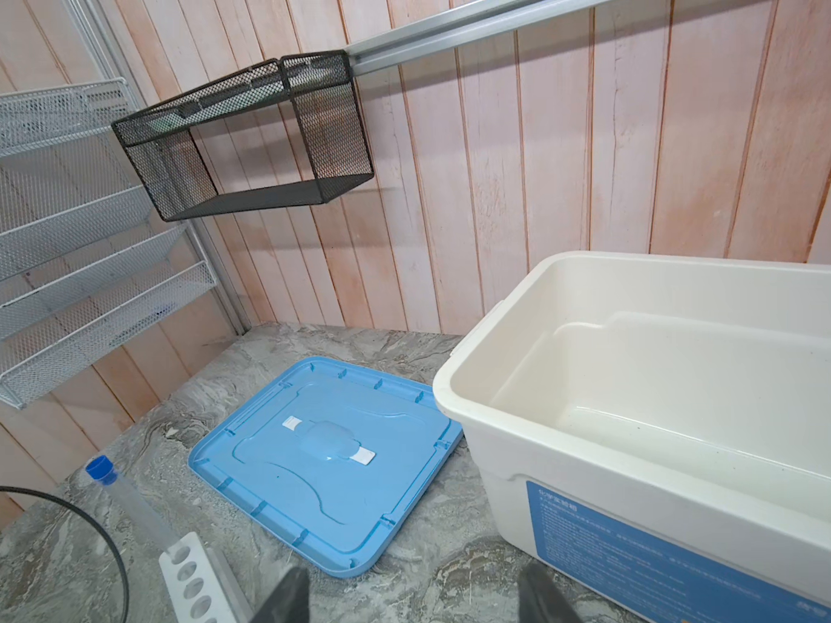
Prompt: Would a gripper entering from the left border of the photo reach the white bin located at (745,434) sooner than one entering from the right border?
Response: no

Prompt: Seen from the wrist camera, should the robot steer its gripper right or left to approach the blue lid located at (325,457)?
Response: left

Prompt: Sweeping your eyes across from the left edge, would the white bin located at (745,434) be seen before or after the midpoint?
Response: after

